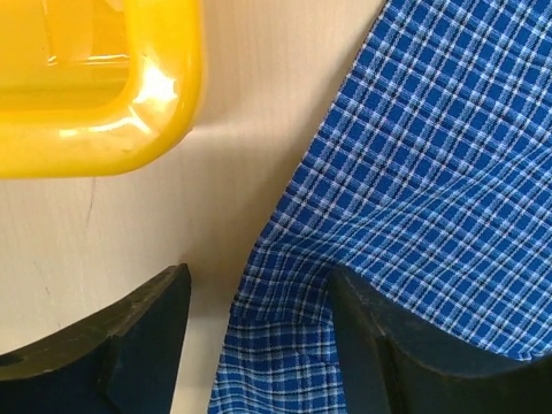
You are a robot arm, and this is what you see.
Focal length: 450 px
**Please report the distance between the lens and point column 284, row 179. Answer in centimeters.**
14.1 cm

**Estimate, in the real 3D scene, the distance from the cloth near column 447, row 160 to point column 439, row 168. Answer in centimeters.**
0.3 cm

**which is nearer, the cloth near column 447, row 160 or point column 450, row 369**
point column 450, row 369

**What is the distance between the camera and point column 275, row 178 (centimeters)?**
14.1 cm

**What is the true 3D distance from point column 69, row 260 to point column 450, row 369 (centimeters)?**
12.6 cm

